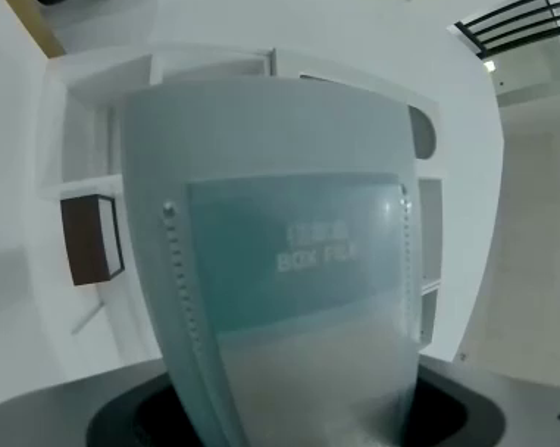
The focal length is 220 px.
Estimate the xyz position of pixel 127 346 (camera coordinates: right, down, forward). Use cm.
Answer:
(-48.2, 36.6, 55.9)

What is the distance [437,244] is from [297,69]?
29.92 inches

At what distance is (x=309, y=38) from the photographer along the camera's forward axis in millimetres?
617

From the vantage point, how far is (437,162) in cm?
67.6

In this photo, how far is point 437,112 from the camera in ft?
2.201

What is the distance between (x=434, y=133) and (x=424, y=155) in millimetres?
110

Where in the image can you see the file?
[284,344]

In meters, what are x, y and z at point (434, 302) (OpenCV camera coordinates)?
(0.619, 0.310, 0.734)

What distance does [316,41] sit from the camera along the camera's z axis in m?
0.619

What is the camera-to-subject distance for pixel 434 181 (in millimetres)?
728

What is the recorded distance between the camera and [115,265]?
52.0 cm

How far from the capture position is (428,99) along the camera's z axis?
65.2 centimetres

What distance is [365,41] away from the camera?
67.6 cm
